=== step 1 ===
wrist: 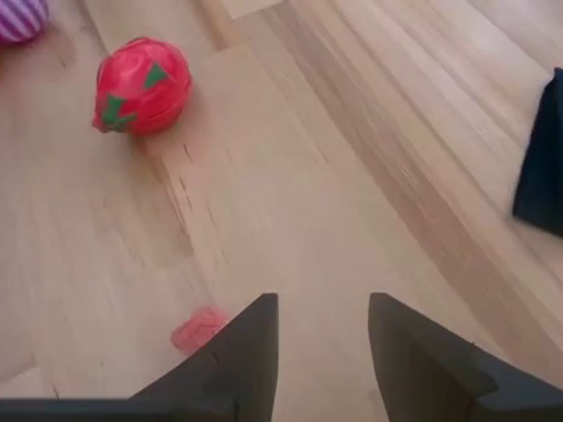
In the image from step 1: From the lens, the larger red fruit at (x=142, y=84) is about 230 millimetres away.
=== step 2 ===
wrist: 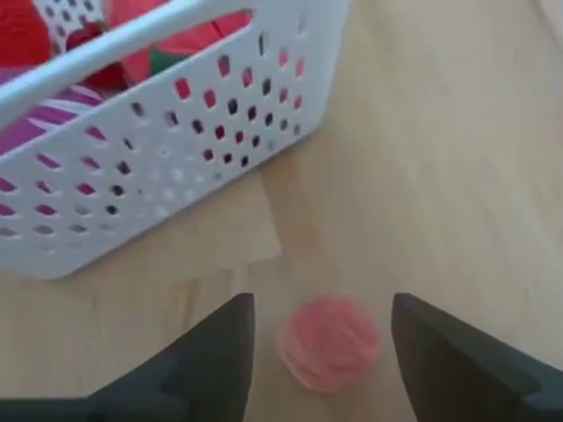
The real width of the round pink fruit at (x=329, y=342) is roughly 31 millimetres.
